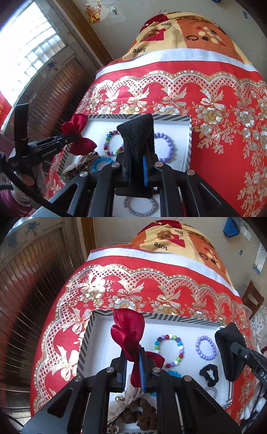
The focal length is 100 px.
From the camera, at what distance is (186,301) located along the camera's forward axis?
0.865 ft

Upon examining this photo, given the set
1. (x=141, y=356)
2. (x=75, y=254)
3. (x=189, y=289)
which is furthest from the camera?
(x=75, y=254)

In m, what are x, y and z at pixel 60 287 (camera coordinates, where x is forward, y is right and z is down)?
(0.383, -0.342, -0.187)

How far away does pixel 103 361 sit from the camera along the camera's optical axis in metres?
0.18

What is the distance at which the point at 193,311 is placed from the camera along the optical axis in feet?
0.83

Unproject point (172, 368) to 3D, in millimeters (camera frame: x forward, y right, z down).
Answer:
(179, 78, 82)

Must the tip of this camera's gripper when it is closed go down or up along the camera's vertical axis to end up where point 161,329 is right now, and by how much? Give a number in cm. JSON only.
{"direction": "up", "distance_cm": 2.9}

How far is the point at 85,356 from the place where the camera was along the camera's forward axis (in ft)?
0.53

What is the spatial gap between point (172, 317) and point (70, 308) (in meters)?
0.24

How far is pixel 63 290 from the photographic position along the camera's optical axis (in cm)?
25.2

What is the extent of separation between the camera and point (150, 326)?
218 millimetres

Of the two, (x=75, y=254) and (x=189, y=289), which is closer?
(x=189, y=289)

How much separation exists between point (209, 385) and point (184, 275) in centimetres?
31.2

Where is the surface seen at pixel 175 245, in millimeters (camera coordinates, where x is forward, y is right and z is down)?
(277, 164, -306)

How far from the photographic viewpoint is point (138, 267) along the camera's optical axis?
0.880ft

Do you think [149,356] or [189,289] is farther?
[189,289]

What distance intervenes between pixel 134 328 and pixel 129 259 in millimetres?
251

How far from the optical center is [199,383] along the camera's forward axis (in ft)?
0.54

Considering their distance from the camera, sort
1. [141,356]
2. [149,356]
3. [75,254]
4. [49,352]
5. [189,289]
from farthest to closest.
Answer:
1. [75,254]
2. [189,289]
3. [49,352]
4. [149,356]
5. [141,356]

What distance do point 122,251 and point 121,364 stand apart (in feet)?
1.09

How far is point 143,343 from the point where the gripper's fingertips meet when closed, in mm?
73

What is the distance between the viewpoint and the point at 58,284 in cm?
36.2

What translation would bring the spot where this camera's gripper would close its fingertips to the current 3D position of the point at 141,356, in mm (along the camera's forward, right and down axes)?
(-31, 9, -4)

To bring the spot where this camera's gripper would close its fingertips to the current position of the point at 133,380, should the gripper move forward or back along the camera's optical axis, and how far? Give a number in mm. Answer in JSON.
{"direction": "back", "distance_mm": 21}

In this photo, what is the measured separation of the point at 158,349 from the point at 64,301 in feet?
0.90

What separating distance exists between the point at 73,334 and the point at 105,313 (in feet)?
0.30

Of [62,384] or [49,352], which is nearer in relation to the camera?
[62,384]
